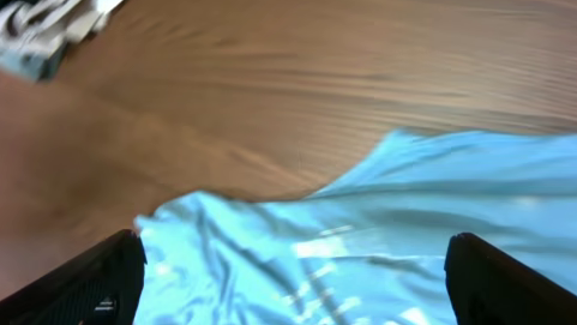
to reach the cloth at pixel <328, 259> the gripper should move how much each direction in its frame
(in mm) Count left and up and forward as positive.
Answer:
-33, -235, 228
